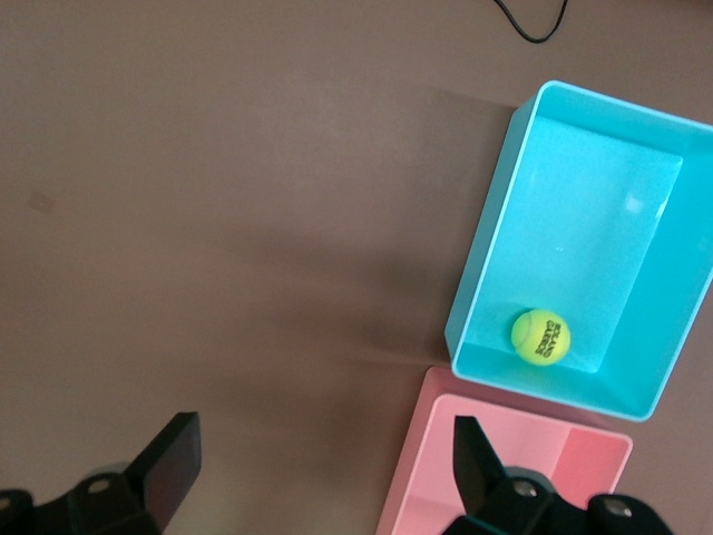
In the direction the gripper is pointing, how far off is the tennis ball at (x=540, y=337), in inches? 14.1 inches
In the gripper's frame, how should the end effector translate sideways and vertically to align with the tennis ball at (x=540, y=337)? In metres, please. 0.237 metres to the right, 0.066 metres down
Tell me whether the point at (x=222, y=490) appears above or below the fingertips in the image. below
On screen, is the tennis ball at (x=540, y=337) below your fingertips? no
